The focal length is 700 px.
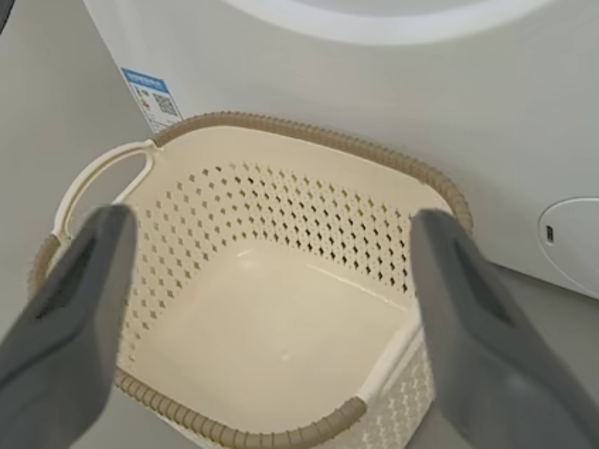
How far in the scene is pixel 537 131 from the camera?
1.299 feet

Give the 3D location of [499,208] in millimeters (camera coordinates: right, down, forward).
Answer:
(130, -11, 464)

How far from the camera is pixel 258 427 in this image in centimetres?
52.4

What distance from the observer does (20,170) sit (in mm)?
808

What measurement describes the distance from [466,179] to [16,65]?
0.760 meters

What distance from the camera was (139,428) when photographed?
534 millimetres

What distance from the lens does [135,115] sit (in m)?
0.816

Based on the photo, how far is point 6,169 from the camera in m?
0.816

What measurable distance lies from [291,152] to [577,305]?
0.747 ft

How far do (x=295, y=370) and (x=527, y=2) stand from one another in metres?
0.326

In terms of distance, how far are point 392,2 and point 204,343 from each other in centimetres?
32.2

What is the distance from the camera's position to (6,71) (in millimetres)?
971

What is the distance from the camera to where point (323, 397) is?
52.9cm

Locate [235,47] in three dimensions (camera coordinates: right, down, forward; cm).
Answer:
(-4.7, -13.2, 50.8)

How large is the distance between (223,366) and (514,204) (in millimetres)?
260

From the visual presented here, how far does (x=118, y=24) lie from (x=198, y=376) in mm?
306

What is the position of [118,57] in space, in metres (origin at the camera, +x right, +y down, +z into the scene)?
(-0.172, -0.157, 0.637)

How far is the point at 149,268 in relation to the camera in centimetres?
58.1
